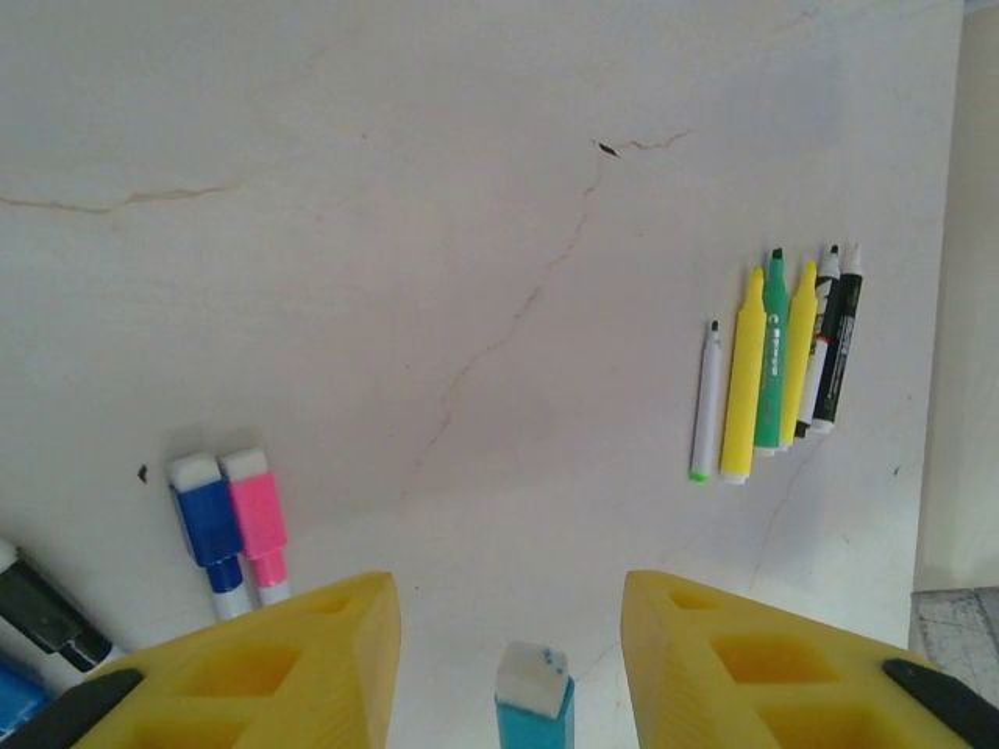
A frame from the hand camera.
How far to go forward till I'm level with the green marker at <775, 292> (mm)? 275 millimeters
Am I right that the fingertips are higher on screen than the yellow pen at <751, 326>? No
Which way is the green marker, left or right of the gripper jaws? Right
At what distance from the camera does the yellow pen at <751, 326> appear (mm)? 346 millimeters
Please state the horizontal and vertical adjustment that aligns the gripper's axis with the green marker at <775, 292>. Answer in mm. Right: 157 millimeters, then down: 40 millimeters
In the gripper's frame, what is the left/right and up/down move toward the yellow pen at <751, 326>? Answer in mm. Right: 139 millimeters, then down: 54 millimeters
